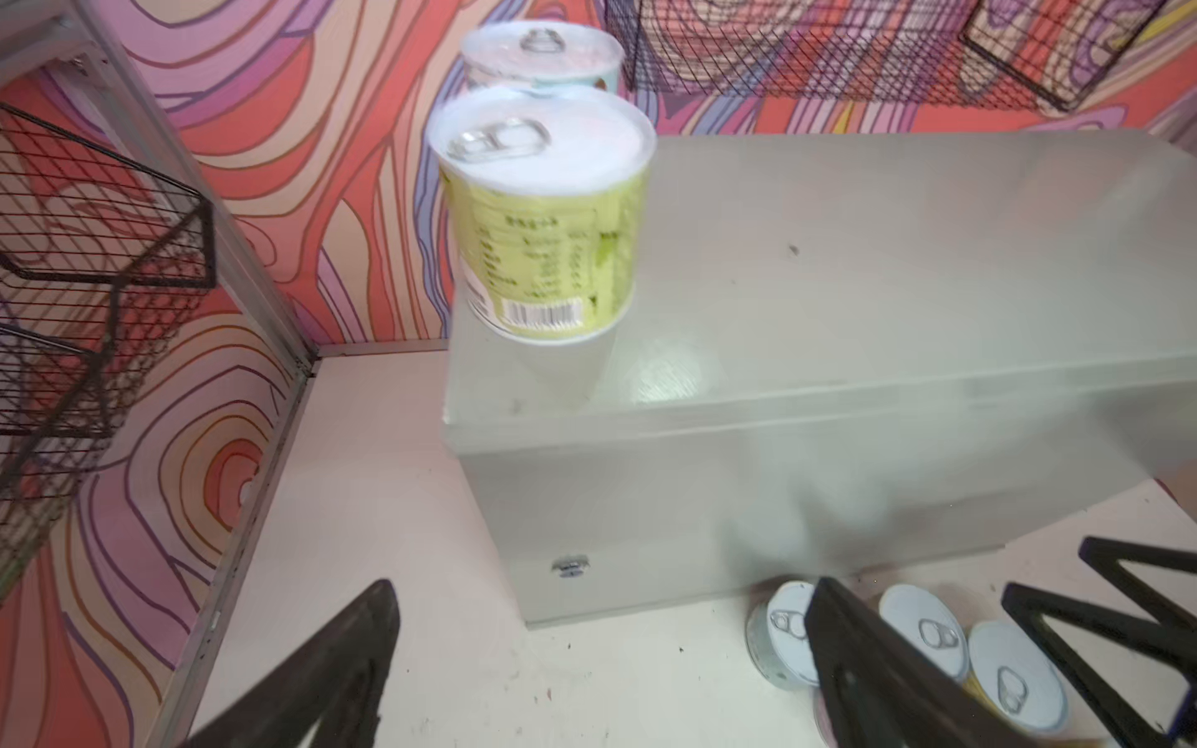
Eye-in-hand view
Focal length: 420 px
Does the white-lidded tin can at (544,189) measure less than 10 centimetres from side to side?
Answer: yes
